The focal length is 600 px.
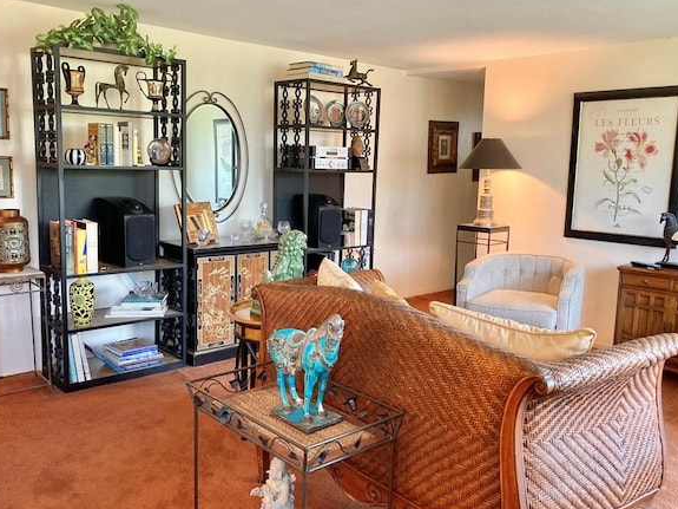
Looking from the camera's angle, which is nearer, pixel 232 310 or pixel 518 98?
pixel 232 310

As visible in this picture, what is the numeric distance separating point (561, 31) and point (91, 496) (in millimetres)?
3800

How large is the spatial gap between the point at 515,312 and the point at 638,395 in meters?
2.06

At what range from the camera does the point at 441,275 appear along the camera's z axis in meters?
6.49

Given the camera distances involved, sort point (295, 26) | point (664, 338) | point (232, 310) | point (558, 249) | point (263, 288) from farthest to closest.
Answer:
point (558, 249) > point (295, 26) > point (232, 310) > point (263, 288) > point (664, 338)

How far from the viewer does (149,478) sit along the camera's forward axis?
2558 millimetres

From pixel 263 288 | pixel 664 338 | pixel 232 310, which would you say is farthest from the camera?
pixel 232 310

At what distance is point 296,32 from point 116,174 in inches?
60.4

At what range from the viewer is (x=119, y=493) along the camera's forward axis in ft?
8.02

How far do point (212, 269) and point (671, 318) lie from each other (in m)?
2.96

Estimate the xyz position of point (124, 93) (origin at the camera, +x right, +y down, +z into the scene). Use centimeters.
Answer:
(-138, -103, 386)

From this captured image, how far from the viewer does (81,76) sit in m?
3.40

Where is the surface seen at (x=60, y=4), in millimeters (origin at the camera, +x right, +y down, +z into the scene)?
(-1618, -1453, 3468)

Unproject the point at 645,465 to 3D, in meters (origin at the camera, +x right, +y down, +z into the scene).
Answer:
(0.97, 0.67, 1.93)

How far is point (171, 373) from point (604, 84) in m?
3.72

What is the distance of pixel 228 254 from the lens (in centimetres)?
405

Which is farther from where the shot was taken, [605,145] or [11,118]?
[605,145]

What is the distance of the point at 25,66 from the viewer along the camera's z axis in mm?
3498

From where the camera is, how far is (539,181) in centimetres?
498

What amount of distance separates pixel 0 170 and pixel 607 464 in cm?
339

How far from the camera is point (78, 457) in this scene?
2724mm

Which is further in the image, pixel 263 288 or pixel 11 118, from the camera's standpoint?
pixel 11 118

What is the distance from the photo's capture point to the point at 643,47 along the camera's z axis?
14.1ft
